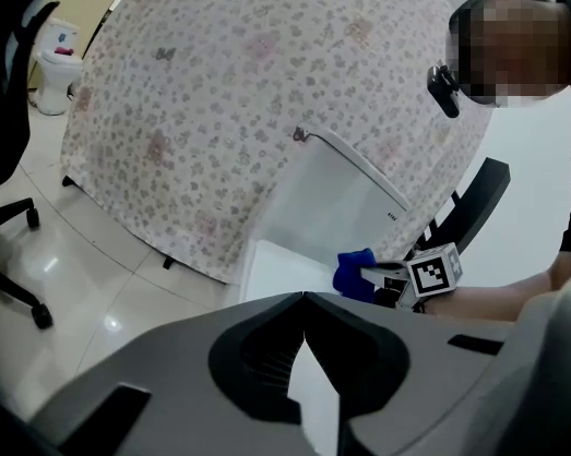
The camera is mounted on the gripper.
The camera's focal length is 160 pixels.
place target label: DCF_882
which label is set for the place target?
DCF_882
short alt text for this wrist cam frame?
Gripper view of a tiled room with a patterned cloth
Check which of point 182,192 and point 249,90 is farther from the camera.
Looks like point 182,192.
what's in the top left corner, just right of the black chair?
a white toilet
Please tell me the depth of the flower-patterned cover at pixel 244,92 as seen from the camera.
It's 409 millimeters away.
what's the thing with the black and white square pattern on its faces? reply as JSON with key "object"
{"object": "fiducial marker cube"}
